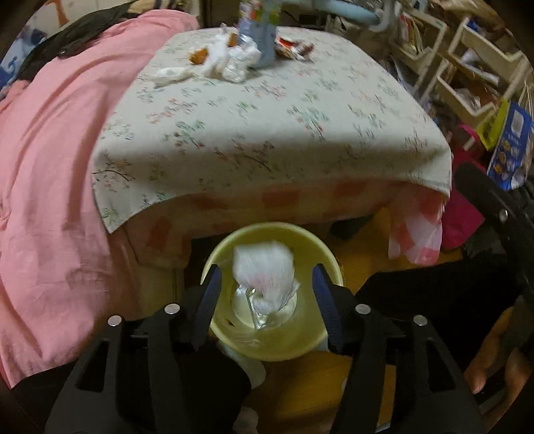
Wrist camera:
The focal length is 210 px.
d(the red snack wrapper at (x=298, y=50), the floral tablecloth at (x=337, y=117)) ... 196 mm
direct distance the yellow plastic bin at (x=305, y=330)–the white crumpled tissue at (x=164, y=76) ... 490 mm
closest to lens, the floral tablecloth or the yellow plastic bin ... the floral tablecloth
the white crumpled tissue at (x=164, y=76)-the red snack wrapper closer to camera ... the white crumpled tissue
